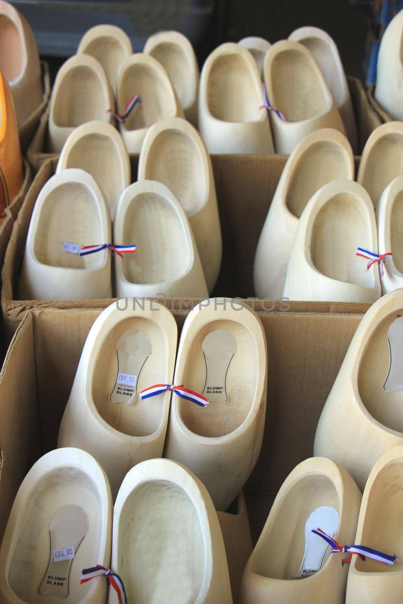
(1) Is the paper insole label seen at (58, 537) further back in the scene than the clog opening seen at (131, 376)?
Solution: nope
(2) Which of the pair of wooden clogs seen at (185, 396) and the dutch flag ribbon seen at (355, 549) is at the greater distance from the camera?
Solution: the pair of wooden clogs
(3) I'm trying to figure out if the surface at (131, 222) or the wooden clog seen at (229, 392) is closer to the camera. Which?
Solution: the wooden clog seen at (229, 392)
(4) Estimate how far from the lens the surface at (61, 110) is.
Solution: 143.0 centimeters
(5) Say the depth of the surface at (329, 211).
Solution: 112.5 centimeters
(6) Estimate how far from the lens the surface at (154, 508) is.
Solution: 83.8 centimeters
